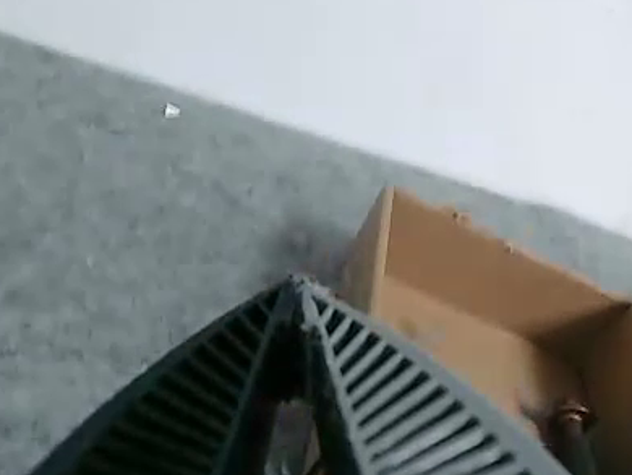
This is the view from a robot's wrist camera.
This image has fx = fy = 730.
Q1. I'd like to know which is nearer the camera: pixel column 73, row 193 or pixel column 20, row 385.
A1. pixel column 20, row 385

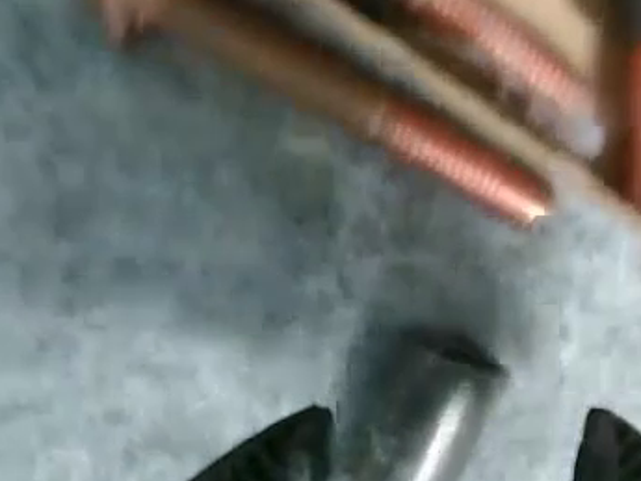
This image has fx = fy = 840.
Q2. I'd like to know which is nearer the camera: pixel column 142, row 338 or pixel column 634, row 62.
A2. pixel column 634, row 62

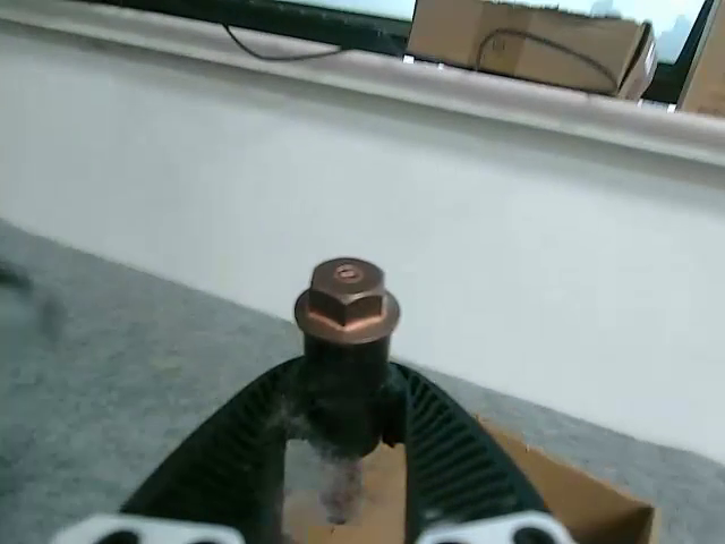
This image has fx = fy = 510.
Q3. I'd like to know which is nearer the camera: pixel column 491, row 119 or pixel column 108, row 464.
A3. pixel column 108, row 464

